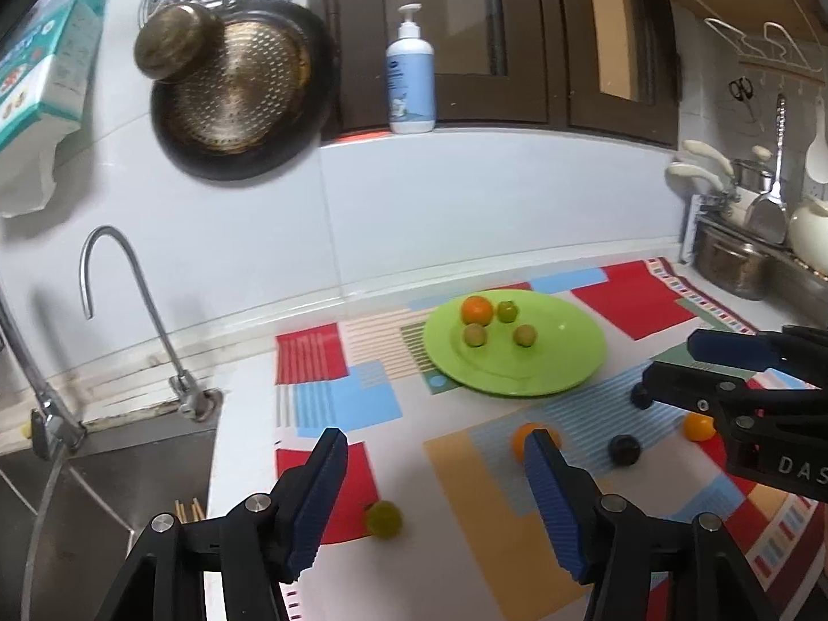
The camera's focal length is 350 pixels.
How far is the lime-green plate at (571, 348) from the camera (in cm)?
40.9
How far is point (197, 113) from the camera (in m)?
0.237
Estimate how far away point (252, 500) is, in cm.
7.3
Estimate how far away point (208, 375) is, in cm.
40.4
